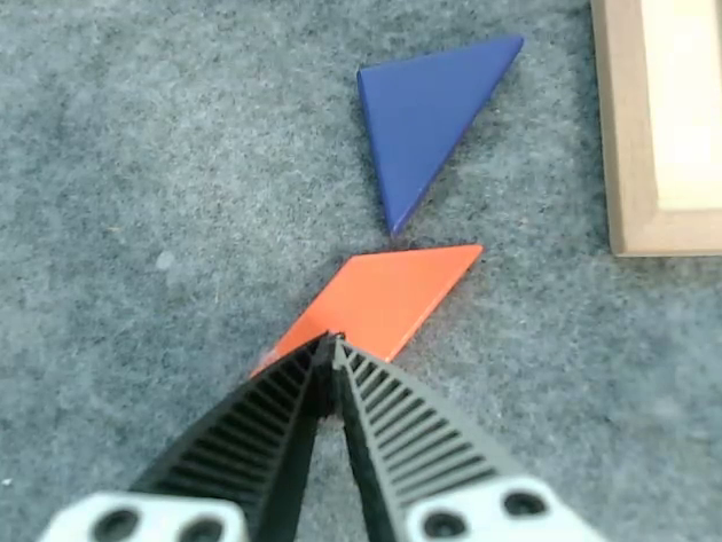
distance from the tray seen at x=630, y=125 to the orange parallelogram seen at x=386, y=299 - 79 mm
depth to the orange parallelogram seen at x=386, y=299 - 132 mm
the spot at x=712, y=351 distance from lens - 130 mm
